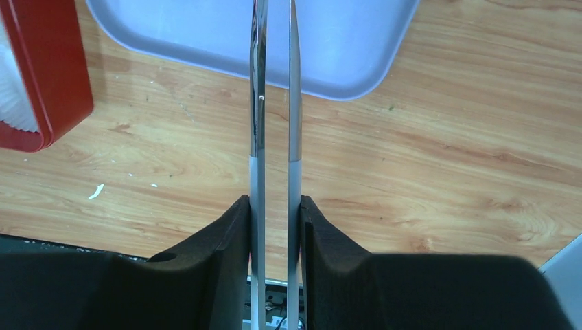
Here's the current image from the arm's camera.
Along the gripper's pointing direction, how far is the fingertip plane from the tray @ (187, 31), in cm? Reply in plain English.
Depth-wise, along the approach, the tray @ (187, 31) lies in front of the fingers by 13.7 cm.

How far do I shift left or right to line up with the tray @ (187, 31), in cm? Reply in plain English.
With respect to the gripper tips, the lateral displacement of the tray @ (187, 31) is 7.1 cm left.

